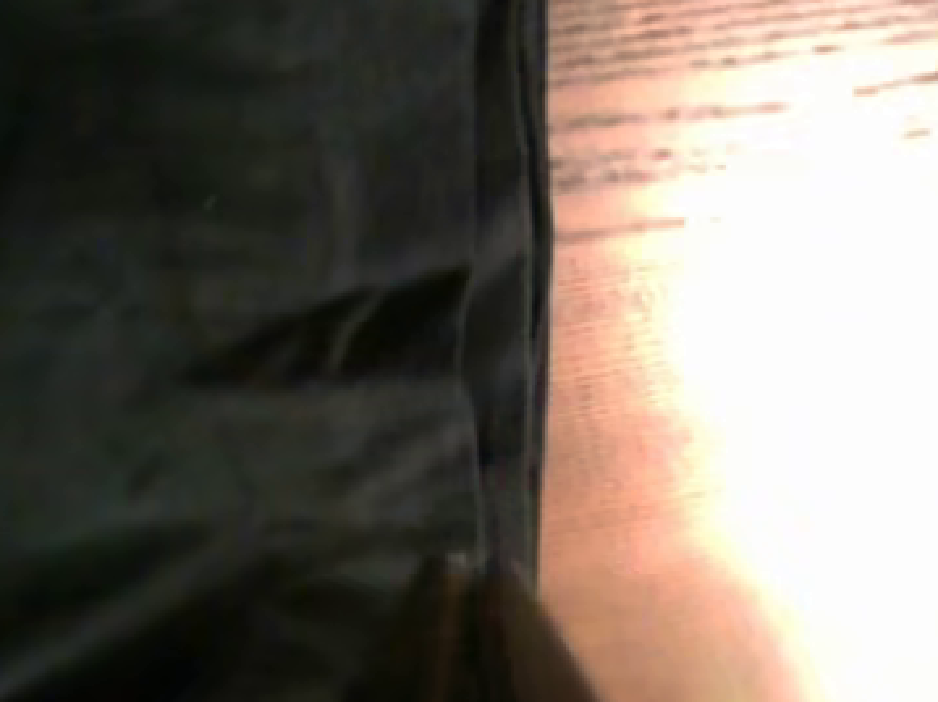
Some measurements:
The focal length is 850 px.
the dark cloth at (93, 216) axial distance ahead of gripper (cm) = 5
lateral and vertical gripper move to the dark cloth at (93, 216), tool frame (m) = left by 0.06, up by 0.03
